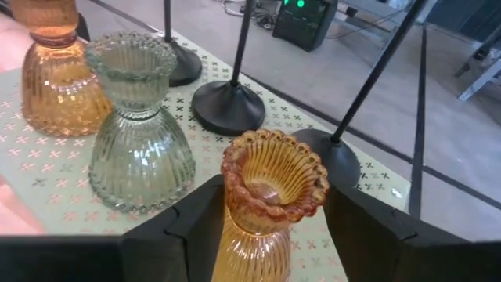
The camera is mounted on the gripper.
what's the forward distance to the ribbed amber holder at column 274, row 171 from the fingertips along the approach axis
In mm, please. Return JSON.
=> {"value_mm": 8}
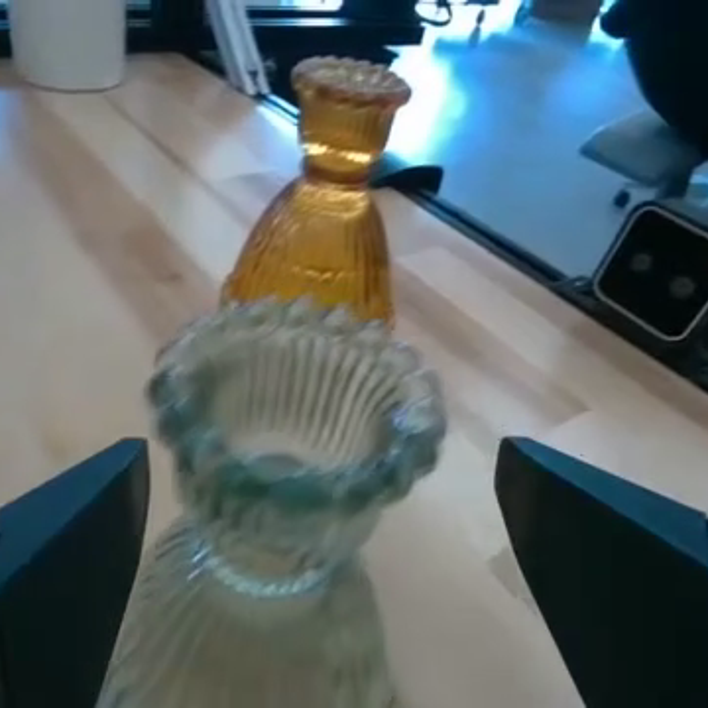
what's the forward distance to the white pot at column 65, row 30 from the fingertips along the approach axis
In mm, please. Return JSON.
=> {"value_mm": 368}
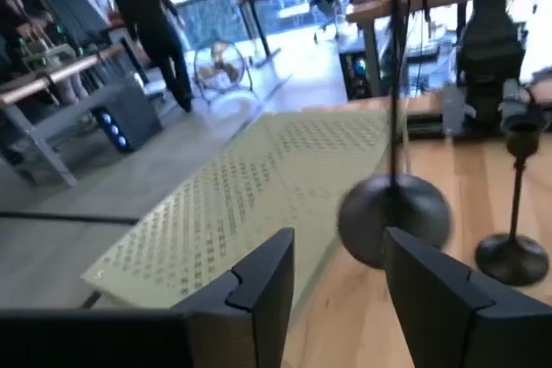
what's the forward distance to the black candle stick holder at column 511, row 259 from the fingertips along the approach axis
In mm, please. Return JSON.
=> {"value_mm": 205}
